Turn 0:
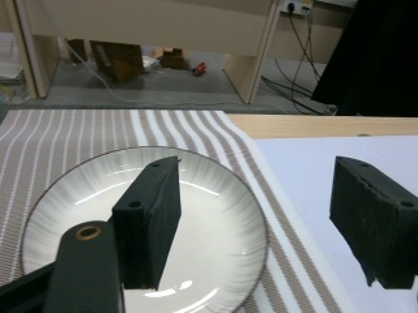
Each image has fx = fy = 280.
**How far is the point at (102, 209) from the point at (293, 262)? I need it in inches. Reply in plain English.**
Straight line: 7.0 inches.

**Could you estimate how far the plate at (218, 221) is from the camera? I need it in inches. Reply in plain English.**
Depth: 10.7 inches.

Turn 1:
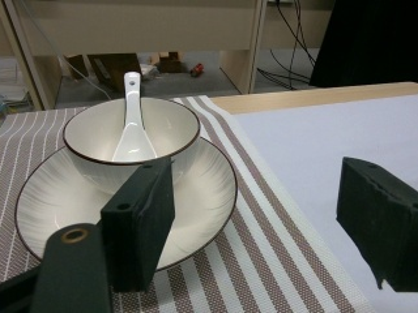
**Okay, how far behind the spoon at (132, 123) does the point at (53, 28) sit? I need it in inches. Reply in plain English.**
Looks like 42.2 inches.

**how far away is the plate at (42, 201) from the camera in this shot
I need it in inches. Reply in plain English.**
10.0 inches or so.

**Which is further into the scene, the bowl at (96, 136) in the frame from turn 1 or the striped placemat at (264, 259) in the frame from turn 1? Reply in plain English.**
The bowl is the farther one.

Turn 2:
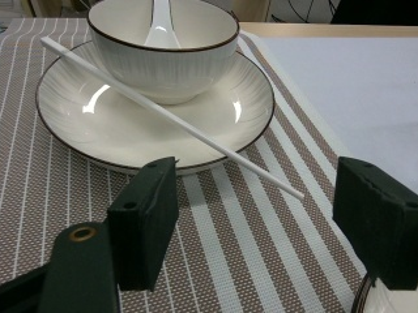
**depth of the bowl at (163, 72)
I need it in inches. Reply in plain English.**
It's 7.7 inches away.

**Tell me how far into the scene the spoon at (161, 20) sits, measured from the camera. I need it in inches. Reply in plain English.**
It's about 9.9 inches away.

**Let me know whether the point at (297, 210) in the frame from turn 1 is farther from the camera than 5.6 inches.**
yes

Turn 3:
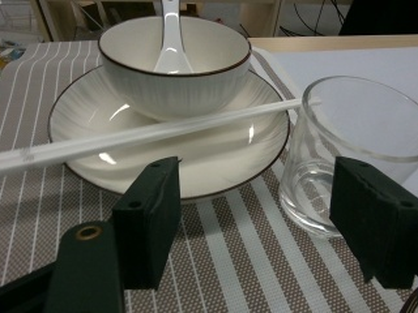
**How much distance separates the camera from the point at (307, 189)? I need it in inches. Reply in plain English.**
About 6.5 inches.

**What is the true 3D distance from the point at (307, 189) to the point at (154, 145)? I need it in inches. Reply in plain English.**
I'd say 5.0 inches.

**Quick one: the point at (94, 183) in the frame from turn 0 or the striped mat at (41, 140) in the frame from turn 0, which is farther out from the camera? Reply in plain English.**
the striped mat at (41, 140) in the frame from turn 0

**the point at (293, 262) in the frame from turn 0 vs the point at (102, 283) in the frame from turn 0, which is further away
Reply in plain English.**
The point at (293, 262) in the frame from turn 0, I'd say.

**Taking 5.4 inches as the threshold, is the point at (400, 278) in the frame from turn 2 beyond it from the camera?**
no

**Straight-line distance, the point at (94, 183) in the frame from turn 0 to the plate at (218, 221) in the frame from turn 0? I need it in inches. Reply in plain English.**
The distance is about 4.7 inches.

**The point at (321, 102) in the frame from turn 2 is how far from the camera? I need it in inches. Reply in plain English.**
Maybe 11.5 inches.

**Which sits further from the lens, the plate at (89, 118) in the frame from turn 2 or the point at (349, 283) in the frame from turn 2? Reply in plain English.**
The plate at (89, 118) in the frame from turn 2, it's more distant.

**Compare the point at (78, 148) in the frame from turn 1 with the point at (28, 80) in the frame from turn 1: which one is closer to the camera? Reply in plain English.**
That would be the point at (78, 148) in the frame from turn 1.

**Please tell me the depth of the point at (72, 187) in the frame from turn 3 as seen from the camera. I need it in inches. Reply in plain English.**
8.3 inches or so.

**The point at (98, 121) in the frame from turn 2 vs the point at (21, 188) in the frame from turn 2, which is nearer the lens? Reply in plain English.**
The point at (21, 188) in the frame from turn 2, it seems.

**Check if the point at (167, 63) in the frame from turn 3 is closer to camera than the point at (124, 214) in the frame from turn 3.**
no

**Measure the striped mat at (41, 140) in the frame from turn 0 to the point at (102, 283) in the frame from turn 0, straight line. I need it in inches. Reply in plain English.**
They're about 12.9 inches apart.

